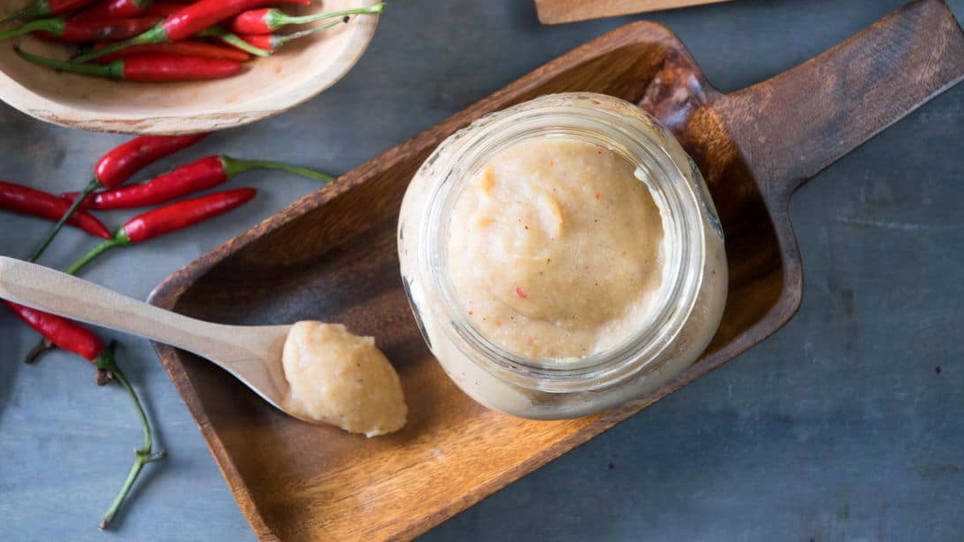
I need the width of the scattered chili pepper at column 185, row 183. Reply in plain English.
0.9 cm

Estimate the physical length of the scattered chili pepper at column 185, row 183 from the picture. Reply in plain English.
Approximately 8.5 cm.

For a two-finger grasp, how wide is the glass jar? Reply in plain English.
8.4 cm wide.

